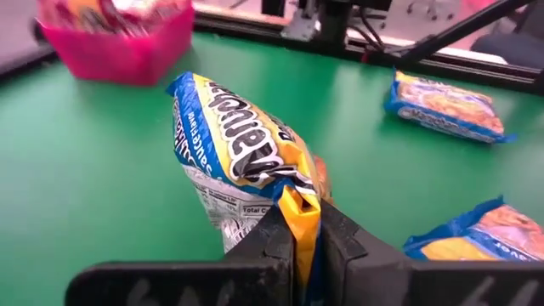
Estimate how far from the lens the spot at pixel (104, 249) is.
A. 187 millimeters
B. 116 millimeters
A
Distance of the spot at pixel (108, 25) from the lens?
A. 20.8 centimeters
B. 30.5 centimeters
B
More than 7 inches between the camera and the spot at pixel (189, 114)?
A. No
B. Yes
A
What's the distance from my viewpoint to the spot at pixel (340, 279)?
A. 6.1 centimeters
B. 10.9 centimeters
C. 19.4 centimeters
A
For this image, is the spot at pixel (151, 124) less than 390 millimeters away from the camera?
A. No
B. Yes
B
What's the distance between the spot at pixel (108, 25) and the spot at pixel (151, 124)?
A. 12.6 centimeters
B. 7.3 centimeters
A
